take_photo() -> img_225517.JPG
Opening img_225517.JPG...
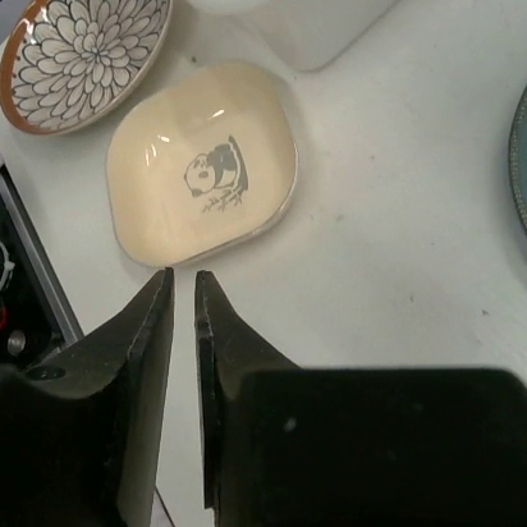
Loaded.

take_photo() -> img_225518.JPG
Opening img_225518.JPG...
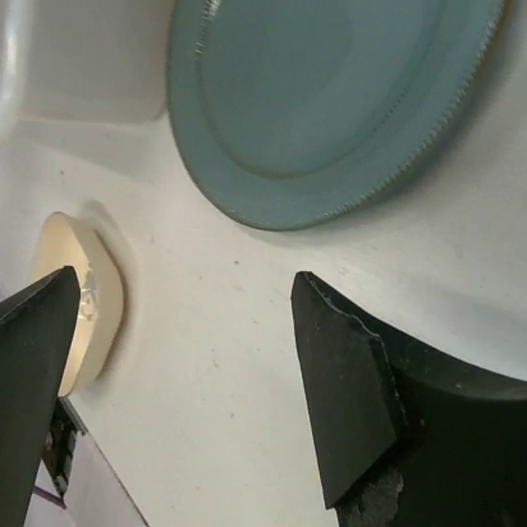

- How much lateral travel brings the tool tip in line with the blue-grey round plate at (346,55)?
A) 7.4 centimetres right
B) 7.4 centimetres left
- A)
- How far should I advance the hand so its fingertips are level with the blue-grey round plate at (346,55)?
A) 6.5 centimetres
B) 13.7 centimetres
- B)
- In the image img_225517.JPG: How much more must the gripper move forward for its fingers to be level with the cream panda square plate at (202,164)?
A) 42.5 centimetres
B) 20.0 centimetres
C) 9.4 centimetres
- B)
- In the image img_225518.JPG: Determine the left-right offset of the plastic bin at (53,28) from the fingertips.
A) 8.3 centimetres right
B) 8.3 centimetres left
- B)
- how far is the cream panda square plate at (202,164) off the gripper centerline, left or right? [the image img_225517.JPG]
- 0.3 centimetres right.
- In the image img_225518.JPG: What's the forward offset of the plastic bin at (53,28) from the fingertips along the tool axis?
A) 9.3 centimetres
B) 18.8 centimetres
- B)
